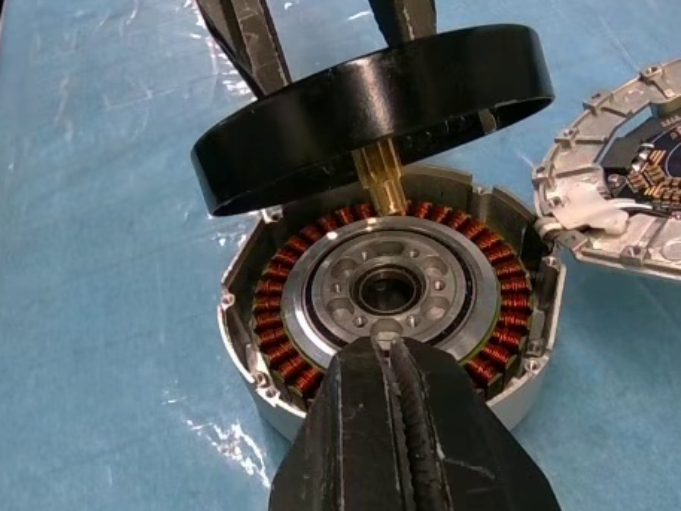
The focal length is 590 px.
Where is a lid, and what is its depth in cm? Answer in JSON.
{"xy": [437, 91], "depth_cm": 10.9}
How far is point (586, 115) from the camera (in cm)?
18.1
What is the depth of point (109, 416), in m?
0.180
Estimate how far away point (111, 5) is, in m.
0.352
